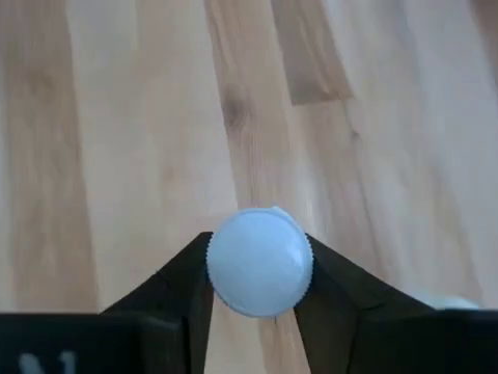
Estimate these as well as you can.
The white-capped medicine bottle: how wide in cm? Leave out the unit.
2.9

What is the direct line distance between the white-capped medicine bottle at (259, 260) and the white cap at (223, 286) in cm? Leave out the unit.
1.2

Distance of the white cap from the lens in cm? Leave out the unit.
9.0

